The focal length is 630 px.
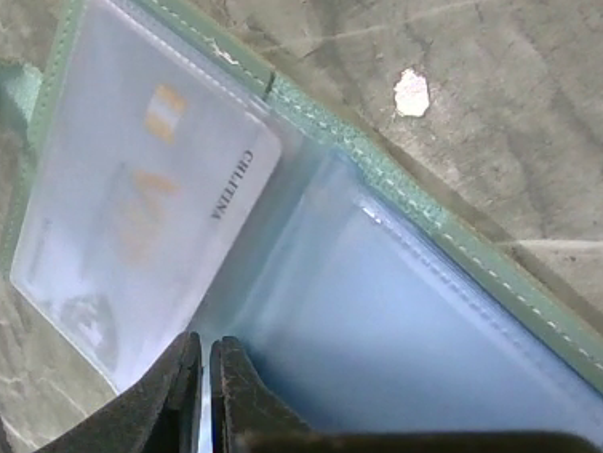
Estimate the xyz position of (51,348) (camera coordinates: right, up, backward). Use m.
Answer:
(-0.087, -0.042, -0.210)

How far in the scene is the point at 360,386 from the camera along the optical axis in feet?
0.420

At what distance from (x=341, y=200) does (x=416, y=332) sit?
29mm

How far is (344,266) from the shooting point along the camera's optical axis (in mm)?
127

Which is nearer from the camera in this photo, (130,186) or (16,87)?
(130,186)

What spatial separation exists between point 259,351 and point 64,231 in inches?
2.79

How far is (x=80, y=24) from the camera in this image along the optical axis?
160mm

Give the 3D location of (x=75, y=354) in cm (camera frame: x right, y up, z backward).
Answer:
(-7.5, -4.3, -20.1)

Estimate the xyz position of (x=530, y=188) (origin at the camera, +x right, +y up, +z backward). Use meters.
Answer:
(0.036, 0.006, -0.105)

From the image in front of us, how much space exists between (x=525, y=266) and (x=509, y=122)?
0.024 metres

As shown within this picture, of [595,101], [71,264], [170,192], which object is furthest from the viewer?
[71,264]

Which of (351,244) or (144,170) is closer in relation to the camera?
(351,244)

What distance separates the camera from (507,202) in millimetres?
108

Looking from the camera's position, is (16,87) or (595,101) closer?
(595,101)

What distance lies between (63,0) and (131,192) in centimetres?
5.9

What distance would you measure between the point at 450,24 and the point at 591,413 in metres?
0.067

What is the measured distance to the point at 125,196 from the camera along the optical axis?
155mm

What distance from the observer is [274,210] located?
0.133 meters

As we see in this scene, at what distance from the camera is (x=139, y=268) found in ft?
0.513

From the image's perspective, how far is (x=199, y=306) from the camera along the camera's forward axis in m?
0.148

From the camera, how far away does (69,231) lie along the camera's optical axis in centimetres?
17.1

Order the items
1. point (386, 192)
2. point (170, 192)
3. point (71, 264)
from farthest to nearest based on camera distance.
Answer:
point (71, 264) > point (170, 192) > point (386, 192)
